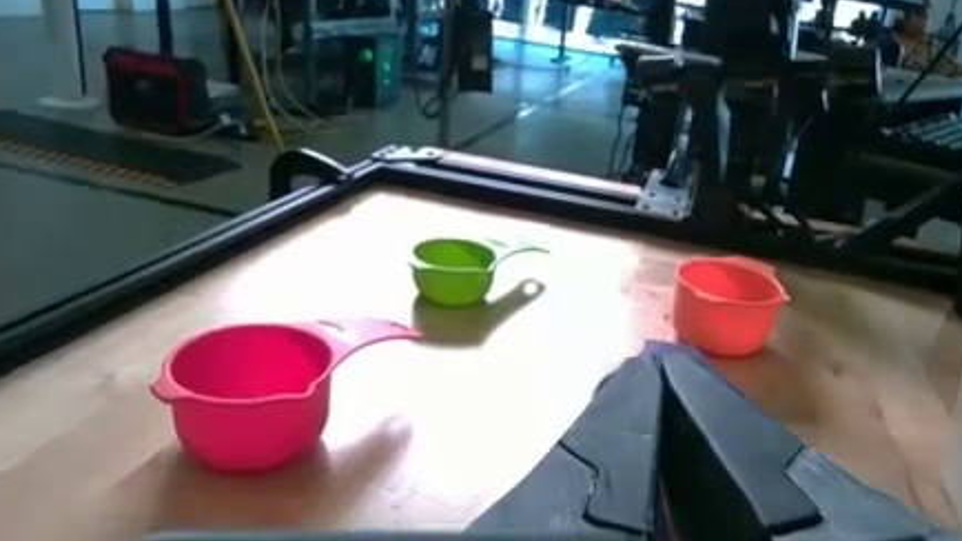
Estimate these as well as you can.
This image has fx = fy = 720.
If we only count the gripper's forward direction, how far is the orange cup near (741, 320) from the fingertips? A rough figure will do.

38cm.

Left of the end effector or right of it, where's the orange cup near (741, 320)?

Right.

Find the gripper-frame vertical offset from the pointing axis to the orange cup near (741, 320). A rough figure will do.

16cm down.

